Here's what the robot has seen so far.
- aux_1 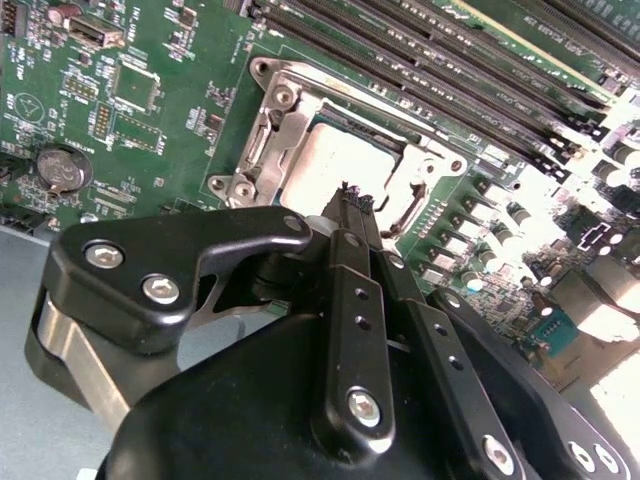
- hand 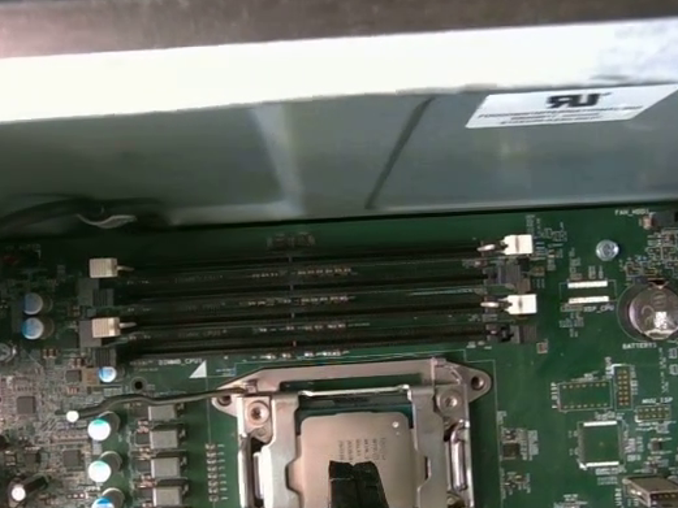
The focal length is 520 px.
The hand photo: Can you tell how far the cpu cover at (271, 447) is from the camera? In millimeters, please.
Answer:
approximately 178 millimeters
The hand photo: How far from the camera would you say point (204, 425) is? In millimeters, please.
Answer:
approximately 186 millimeters
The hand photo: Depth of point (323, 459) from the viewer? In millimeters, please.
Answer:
approximately 179 millimeters
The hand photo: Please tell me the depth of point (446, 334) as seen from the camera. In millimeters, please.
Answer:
approximately 189 millimeters
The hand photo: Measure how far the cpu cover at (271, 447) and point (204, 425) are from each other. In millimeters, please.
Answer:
approximately 27 millimeters
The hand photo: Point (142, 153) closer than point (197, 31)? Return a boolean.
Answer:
false
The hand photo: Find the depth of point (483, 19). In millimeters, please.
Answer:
approximately 45 millimeters
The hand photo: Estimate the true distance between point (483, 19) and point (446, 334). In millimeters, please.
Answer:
approximately 155 millimeters
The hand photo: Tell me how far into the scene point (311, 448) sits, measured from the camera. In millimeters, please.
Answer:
approximately 179 millimeters
